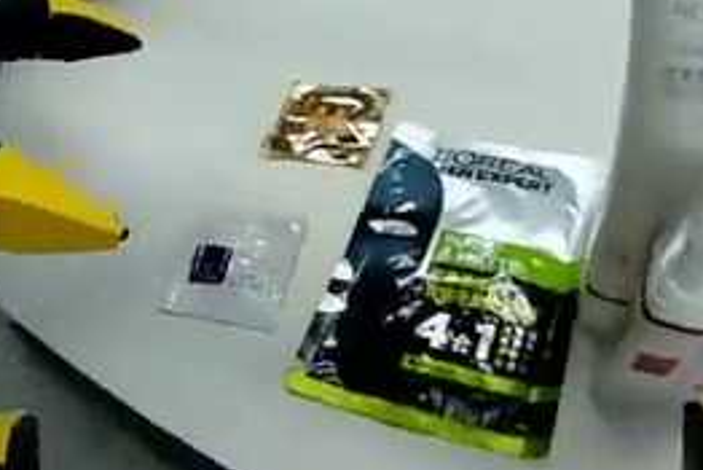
[request] Can you estimate how wide the small gold packet actually is in cm? Round it.
[reply] 6 cm
[request] please estimate depth for the small gold packet
Give it in cm. Round it.
[reply] 34 cm
